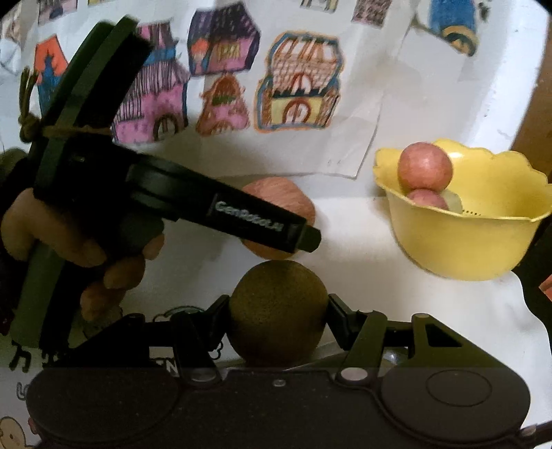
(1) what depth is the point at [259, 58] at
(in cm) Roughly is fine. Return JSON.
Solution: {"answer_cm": 18}
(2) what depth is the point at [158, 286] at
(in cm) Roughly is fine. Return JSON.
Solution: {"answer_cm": 19}
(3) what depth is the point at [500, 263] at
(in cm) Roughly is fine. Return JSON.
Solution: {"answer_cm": 16}
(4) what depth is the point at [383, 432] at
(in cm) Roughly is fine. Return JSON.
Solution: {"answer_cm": 4}
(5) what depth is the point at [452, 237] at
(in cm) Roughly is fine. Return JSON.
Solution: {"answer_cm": 17}
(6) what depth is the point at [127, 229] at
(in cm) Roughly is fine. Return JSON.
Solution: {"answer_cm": 11}
